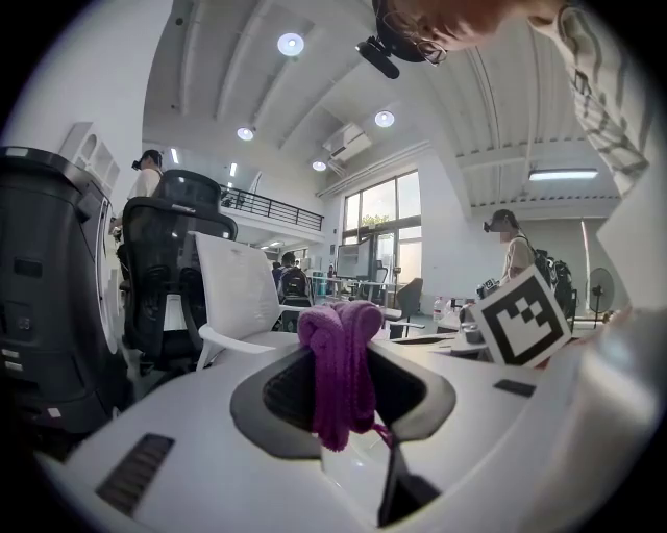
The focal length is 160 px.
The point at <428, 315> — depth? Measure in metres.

3.624 metres

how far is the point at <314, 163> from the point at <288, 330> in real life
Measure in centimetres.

573.9 centimetres

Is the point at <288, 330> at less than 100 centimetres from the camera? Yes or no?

no

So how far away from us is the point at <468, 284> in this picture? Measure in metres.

2.996 metres

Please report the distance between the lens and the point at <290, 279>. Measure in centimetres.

163.1 centimetres

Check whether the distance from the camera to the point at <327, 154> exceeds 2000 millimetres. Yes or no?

yes

